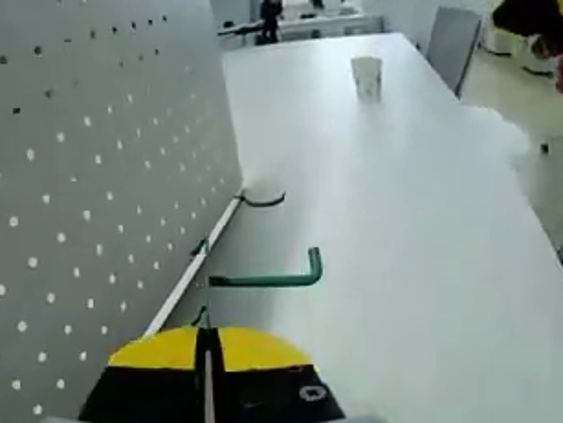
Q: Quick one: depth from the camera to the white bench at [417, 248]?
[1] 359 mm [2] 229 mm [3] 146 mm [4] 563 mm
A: [1]
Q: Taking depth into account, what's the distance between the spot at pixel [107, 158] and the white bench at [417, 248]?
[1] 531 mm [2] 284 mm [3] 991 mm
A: [2]
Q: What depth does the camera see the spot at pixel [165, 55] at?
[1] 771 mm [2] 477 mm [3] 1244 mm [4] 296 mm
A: [4]
